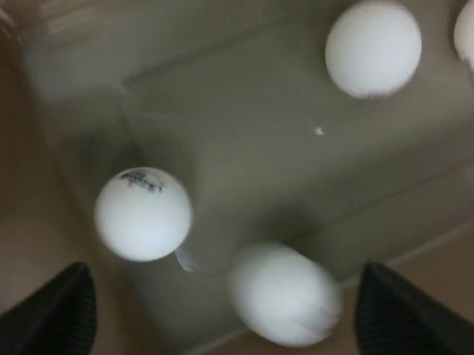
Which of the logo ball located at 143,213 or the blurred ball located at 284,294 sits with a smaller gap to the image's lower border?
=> the blurred ball
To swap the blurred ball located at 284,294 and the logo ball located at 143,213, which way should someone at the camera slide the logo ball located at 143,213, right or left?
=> right
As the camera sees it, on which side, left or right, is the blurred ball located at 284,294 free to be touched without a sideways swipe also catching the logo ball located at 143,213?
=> right
